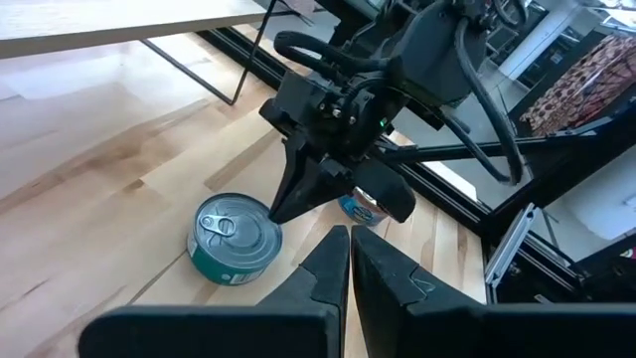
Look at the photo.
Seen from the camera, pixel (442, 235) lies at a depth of 0.536 metres.
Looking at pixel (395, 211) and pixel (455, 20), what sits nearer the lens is pixel (455, 20).
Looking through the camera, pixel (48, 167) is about 0.285 metres away.
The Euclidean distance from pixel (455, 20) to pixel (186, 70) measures 0.406 metres.
